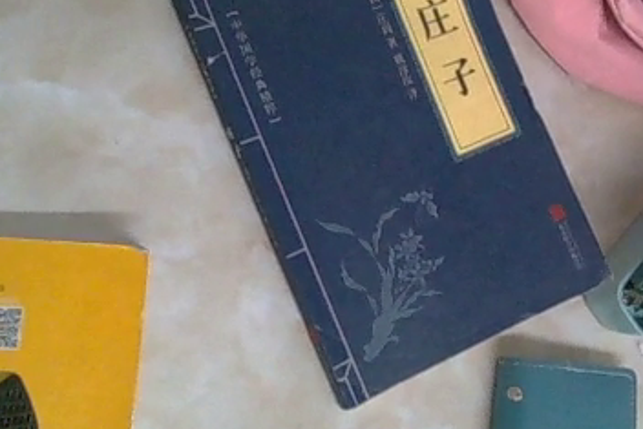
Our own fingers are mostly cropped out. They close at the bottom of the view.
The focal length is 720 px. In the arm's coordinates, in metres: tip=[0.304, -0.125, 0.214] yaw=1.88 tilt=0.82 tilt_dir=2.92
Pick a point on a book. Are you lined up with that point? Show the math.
Book: at (379, 167)
Spot straight below the gripper: (136, 353)
Offset right in the image ≈ 0.092 m
Offset up in the image ≈ 0.075 m
Image right, in the arm's axes = (cos(yaw), sin(yaw)) = (cos(1.88), sin(1.88)) = (-0.304, 0.953)
Image up, in the arm's axes = (-sin(yaw), cos(yaw)) = (-0.953, -0.304)
Move = offset right * image right + offset up * image up = 0.092 * (-0.304, 0.953) + 0.075 * (-0.953, -0.304) = (-0.099, 0.065) m
Target = tip + move = (0.304, -0.125) + (-0.099, 0.065) = (0.205, -0.060) m
Distance to move = sqrt((-0.099)^2 + 0.065^2) = 0.118 m
Lined up (within 0.02 m)? 0.118 >= 0.02, so no
